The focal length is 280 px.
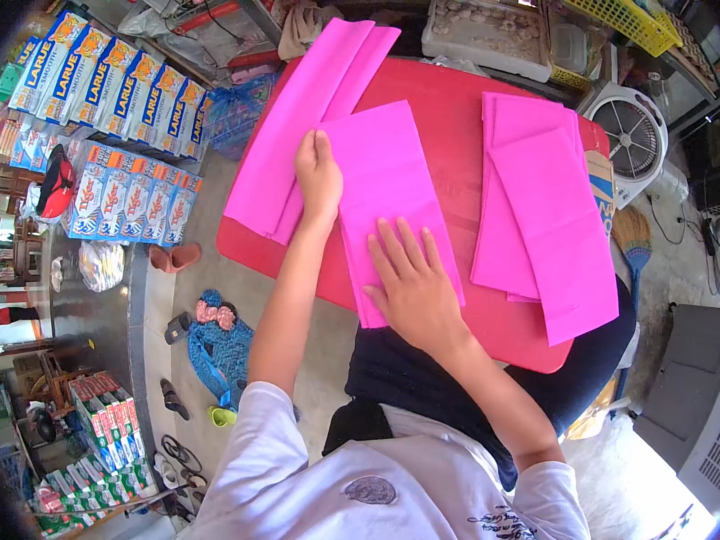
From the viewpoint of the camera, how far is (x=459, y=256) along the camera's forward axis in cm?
36.1

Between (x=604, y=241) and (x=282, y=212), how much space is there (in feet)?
1.58

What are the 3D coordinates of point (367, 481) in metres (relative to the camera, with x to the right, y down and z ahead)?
(0.006, 0.253, 0.261)

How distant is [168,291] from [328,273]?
1.07 meters

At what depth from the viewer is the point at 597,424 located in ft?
1.83

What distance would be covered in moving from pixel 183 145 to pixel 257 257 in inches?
35.76

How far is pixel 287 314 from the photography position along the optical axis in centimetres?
36.1

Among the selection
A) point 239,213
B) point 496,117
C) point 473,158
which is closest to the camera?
point 496,117

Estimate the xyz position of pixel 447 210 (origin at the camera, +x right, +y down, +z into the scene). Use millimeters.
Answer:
(120, -83, 365)

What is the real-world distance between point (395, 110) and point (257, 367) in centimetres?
41.0

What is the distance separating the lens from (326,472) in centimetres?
27.3

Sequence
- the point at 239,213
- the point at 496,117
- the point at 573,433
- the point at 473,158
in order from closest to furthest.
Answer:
1. the point at 496,117
2. the point at 473,158
3. the point at 239,213
4. the point at 573,433

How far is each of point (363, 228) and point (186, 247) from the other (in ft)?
3.25

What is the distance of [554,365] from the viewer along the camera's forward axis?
1.039ft

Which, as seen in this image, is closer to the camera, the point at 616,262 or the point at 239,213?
the point at 239,213

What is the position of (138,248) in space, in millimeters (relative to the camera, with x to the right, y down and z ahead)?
(-1116, -107, 1064)

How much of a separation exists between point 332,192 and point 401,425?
0.40m

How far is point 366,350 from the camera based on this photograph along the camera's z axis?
55.5 cm

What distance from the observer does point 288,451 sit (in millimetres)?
264

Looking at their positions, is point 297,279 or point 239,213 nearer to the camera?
point 297,279

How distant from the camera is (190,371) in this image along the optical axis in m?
1.03

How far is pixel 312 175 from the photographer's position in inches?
13.33

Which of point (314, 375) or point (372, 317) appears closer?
point (372, 317)
